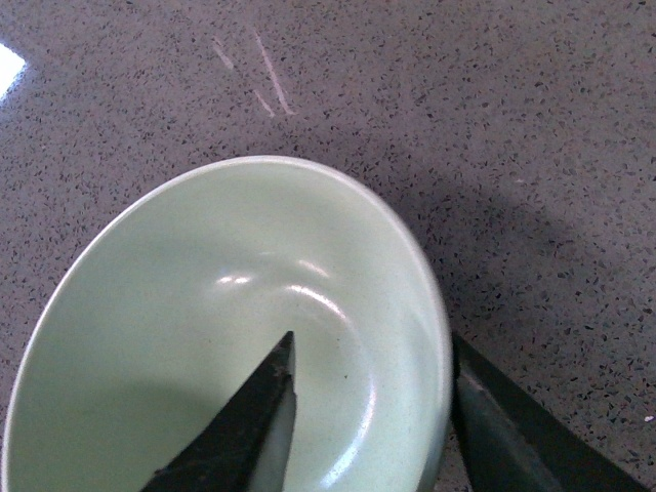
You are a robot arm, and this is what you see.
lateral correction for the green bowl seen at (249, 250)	Left
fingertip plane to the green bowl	5.8 cm
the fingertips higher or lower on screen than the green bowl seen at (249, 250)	Lower
